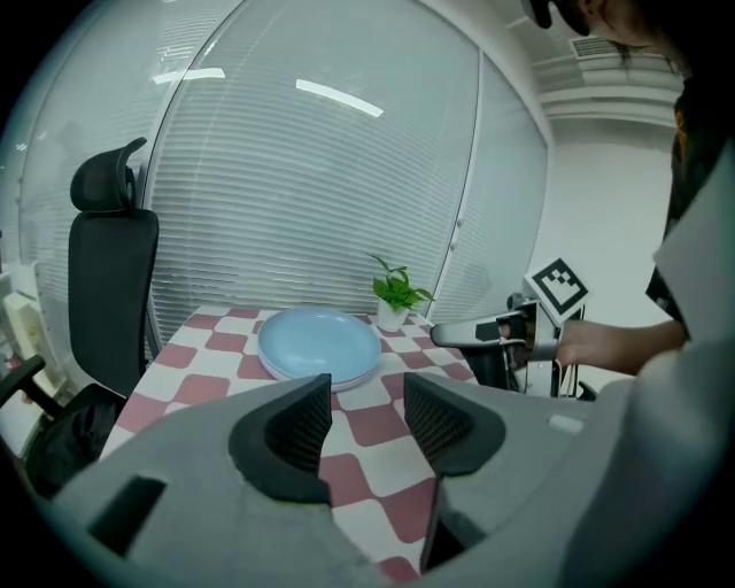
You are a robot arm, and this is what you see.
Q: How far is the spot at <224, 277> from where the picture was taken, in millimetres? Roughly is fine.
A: 425 mm
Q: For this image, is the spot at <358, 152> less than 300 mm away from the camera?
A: no
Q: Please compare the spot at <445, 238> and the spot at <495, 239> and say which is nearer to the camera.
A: the spot at <445, 238>
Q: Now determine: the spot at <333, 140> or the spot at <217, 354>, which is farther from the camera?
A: the spot at <333, 140>
